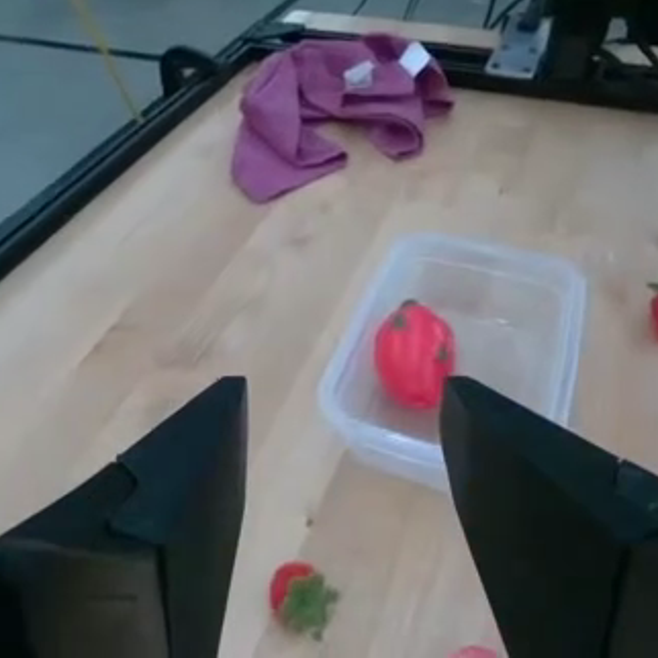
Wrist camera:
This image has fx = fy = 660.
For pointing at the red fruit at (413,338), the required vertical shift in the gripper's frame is down.
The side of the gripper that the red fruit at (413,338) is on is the right.
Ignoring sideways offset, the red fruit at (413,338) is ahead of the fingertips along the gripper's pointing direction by 25 cm.
